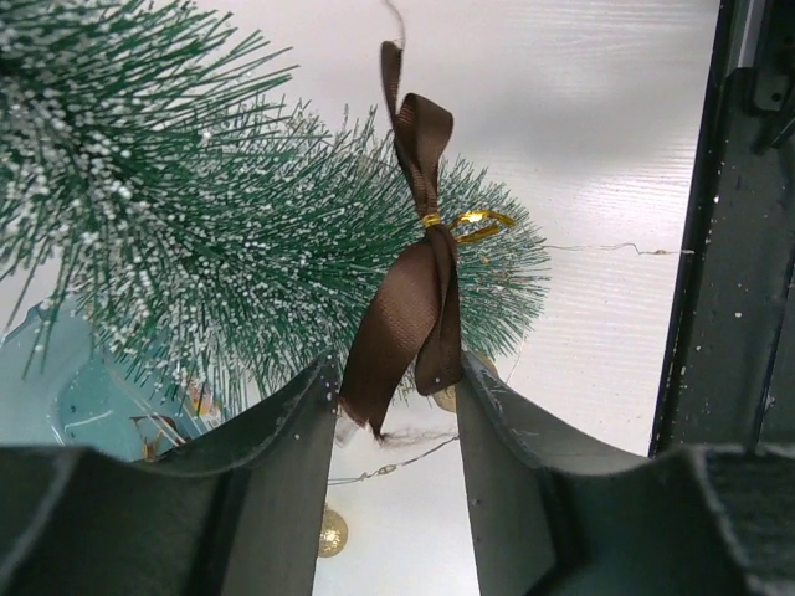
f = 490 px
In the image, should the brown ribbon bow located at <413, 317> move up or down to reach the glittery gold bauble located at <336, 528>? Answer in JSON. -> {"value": "down"}
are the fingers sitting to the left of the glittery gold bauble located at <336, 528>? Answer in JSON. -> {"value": false}
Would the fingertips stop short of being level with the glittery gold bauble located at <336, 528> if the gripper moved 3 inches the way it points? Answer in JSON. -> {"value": false}
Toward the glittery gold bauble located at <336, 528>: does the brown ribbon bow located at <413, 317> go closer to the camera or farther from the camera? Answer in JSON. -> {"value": "farther"}
